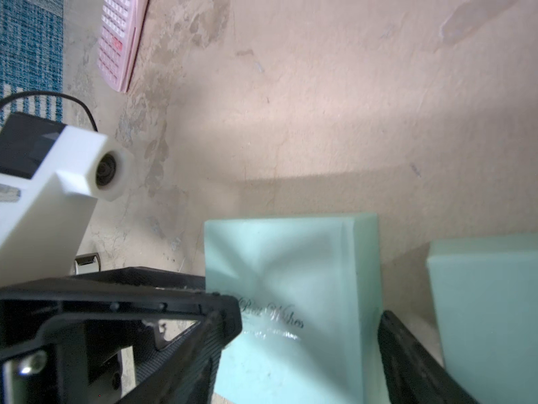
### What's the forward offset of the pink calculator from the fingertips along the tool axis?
Still 8.8 inches.

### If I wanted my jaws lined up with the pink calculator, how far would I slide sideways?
Best guess: 7.3 inches left.

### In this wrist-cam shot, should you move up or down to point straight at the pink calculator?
Up in the wrist-cam view.

